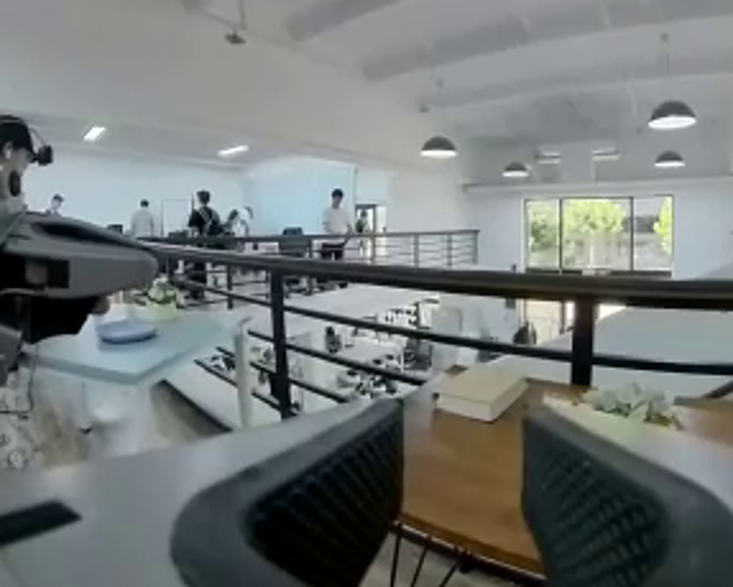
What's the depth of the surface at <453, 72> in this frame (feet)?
approx. 16.5 feet

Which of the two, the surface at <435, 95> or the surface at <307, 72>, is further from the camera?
the surface at <435, 95>

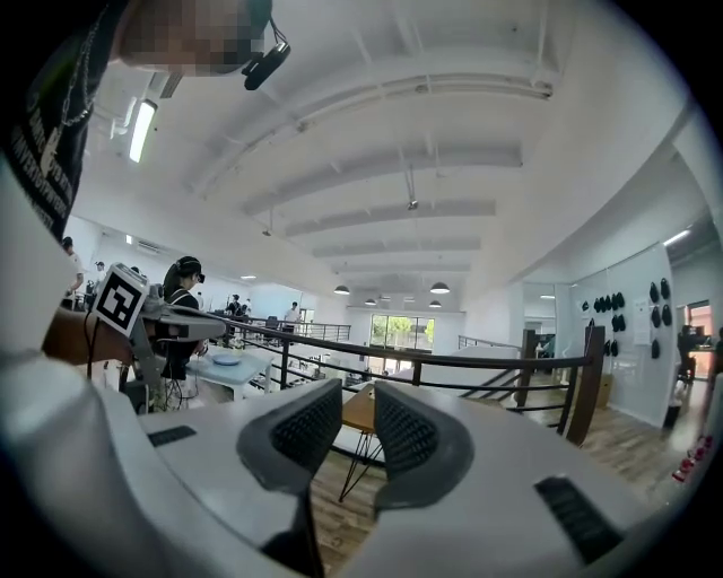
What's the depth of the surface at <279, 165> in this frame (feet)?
approx. 7.6 feet

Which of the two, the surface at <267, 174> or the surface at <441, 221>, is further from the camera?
the surface at <441, 221>

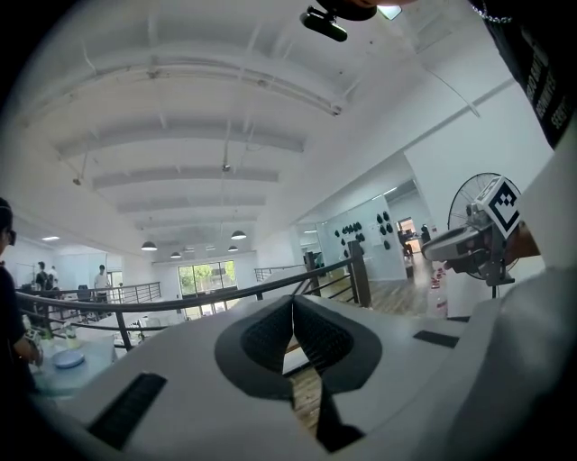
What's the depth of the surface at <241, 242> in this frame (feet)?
approx. 20.6 feet

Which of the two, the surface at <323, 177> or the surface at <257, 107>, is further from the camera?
the surface at <323, 177>

